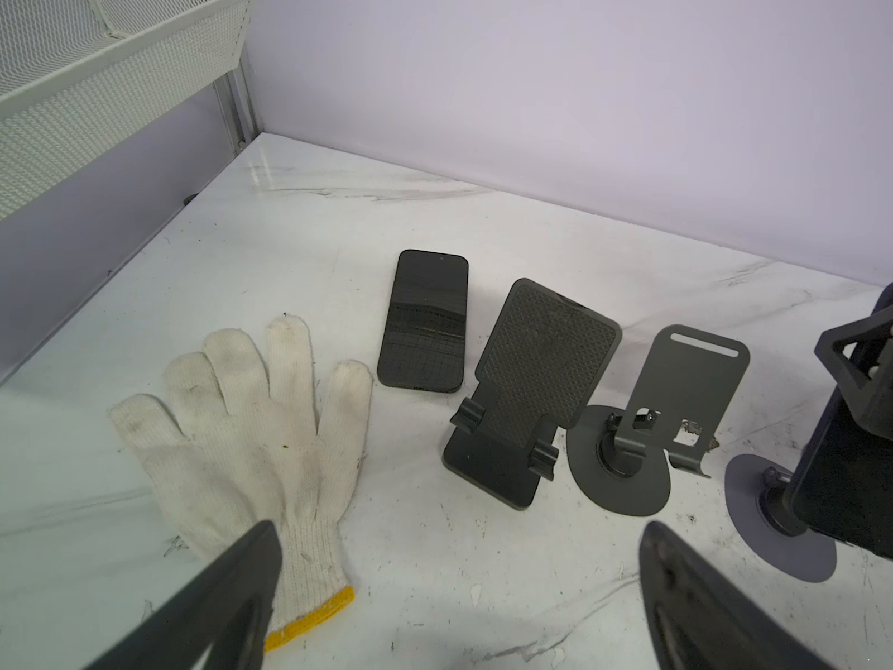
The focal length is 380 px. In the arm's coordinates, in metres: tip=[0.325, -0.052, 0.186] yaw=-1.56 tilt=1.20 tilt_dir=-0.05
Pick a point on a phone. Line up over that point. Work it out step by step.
Phone: pixel (865, 503)
Going straight down, the gripper lands at: (420, 624)
Gap right in the image ≈ 0.262 m
Gap up in the image ≈ 0.052 m
Image right, in the arm's axes = (cos(yaw), sin(yaw)) = (cos(-1.56), sin(-1.56)) = (0.011, -1.000)
Image up, in the arm's axes = (-sin(yaw), cos(yaw)) = (1.000, 0.011)
Move = gap right × image right + gap up × image up = 0.262 × (0.011, -1.000) + 0.052 × (1.000, 0.011) = (0.055, -0.261) m
Goal = tip + move = (0.325, -0.052) + (0.055, -0.261) = (0.380, -0.313) m
Length of the move = √(0.055² + (-0.261)²) = 0.267 m
Lined up before the move (within 0.02 m)? 0.267 ≥ 0.02, so no
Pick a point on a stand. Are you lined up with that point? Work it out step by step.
Stand: pixel (773, 540)
Going straight down, the gripper lands at: (420, 624)
Gap right in the image ≈ 0.259 m
Gap up in the image ≈ 0.050 m
Image right, in the arm's axes = (cos(yaw), sin(yaw)) = (cos(-1.56), sin(-1.56)) = (0.011, -1.000)
Image up, in the arm's axes = (-sin(yaw), cos(yaw)) = (1.000, 0.011)
Move = gap right × image right + gap up × image up = 0.259 × (0.011, -1.000) + 0.050 × (1.000, 0.011) = (0.053, -0.258) m
Goal = tip + move = (0.325, -0.052) + (0.053, -0.258) = (0.378, -0.310) m
Length of the move = √(0.053² + (-0.258)²) = 0.263 m
Lined up (within 0.02 m)? 0.263 ≥ 0.02, so no
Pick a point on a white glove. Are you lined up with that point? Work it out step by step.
White glove: pixel (262, 428)
Going straight down, the gripper lands at: (420, 624)
Gap right in the image ≈ -0.120 m
Gap up in the image ≈ 0.101 m
Image right, in the arm's axes = (cos(yaw), sin(yaw)) = (cos(-1.56), sin(-1.56)) = (0.011, -1.000)
Image up, in the arm's axes = (-sin(yaw), cos(yaw)) = (1.000, 0.011)
Move = gap right × image right + gap up × image up = -0.120 × (0.011, -1.000) + 0.101 × (1.000, 0.011) = (0.100, 0.121) m
Goal = tip + move = (0.325, -0.052) + (0.100, 0.121) = (0.425, 0.069) m
Length of the move = √(0.100² + 0.121²) = 0.157 m
Lined up (within 0.02 m)? 0.157 ≥ 0.02, so no
